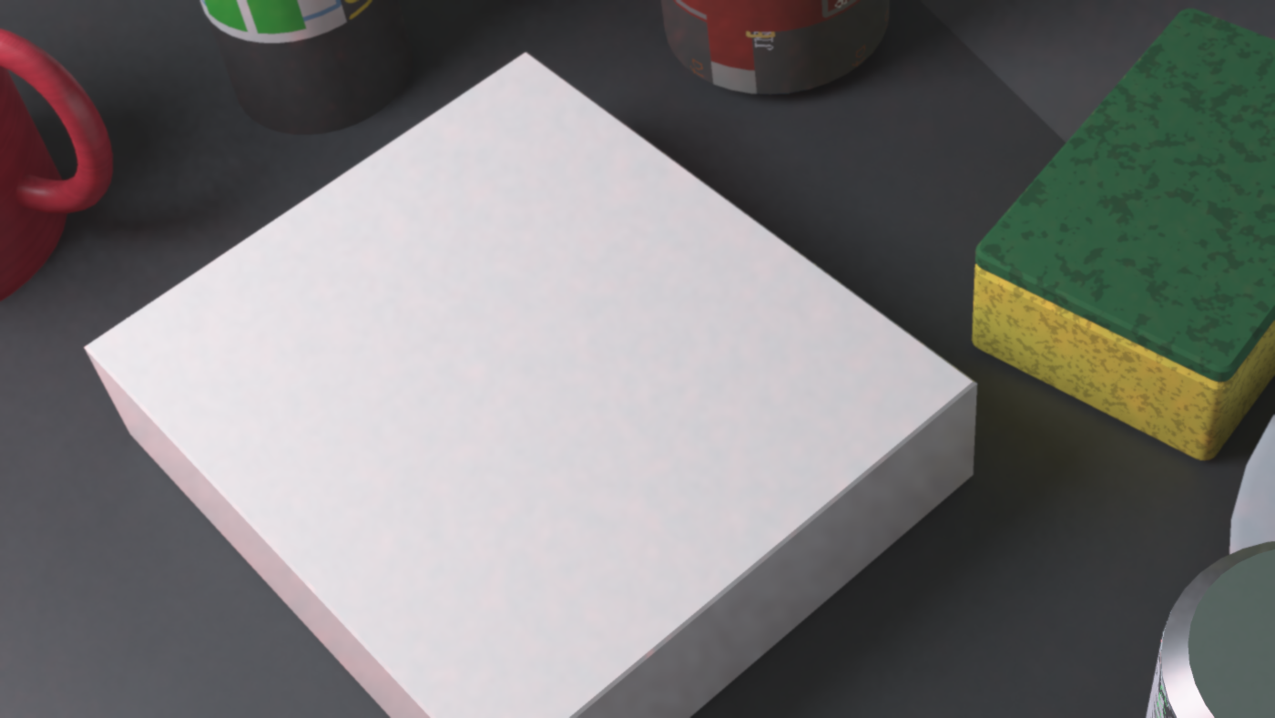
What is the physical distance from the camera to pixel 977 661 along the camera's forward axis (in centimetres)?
47.9

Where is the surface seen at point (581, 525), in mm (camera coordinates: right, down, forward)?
(-14, 40, 468)

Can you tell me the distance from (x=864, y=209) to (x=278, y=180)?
186 mm

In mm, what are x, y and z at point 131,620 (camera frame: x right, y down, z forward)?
(-135, 70, 515)

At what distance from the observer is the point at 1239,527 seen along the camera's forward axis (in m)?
0.47

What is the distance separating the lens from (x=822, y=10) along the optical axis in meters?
0.58

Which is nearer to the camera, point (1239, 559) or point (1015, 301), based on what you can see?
point (1239, 559)

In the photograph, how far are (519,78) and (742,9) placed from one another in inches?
2.77

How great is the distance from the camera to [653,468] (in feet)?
1.56

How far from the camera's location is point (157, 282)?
0.59 meters

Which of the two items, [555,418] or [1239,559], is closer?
[1239,559]

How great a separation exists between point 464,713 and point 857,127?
24.6 centimetres

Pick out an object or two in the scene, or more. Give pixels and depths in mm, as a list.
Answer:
- box [538,416]: 490 mm

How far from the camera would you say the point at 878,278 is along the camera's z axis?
0.56 metres

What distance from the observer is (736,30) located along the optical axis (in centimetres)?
58.6

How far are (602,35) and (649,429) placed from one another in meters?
0.20

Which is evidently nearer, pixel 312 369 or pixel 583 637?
pixel 583 637

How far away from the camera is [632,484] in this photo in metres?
0.47
